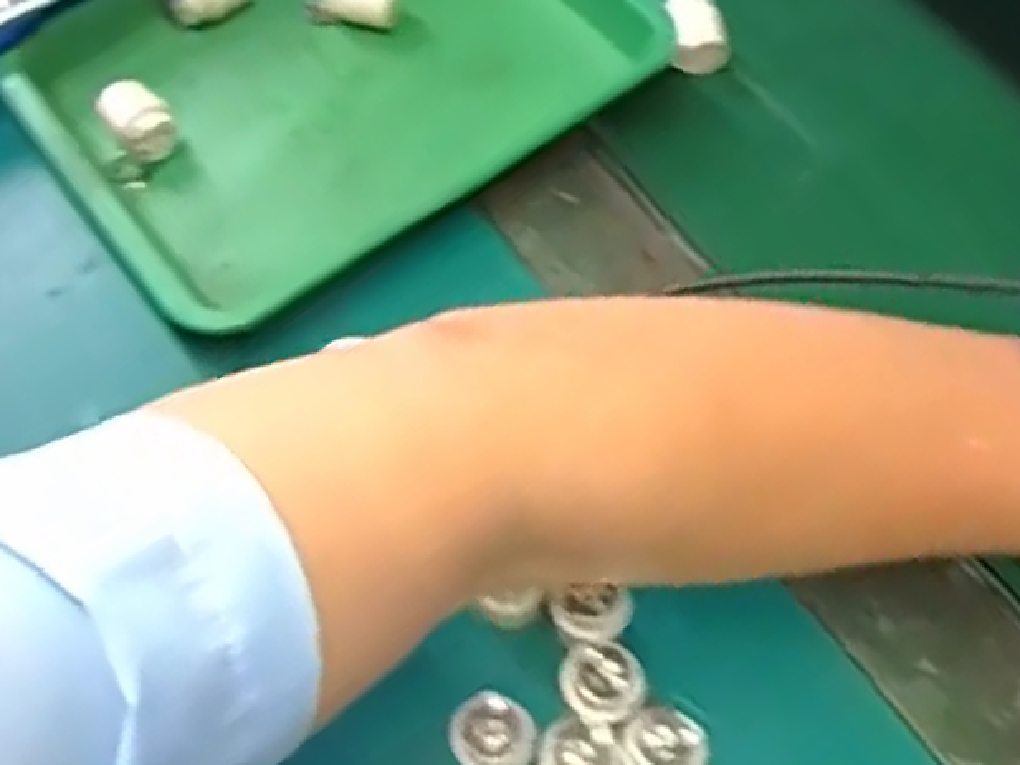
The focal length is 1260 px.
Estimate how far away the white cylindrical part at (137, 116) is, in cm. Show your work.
Opposite edges: (112, 82), (165, 159)
Actual span ≈ 3.5 cm
Span in the image = √((165 − 112)² + (159 − 82)²) = 93 px
Depth = focal length × actual span / span in the image = 1260 × 3.5 / 93 = 47.4 cm
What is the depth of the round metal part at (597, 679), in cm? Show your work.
Opposite edges: (558, 684), (647, 684)
Actual span ≈ 2.4 cm
Span in the image = 647 − 558 = 89 px
Depth = focal length × actual span / span in the image = 1260 × 2.4 / 89 = 34.0 cm
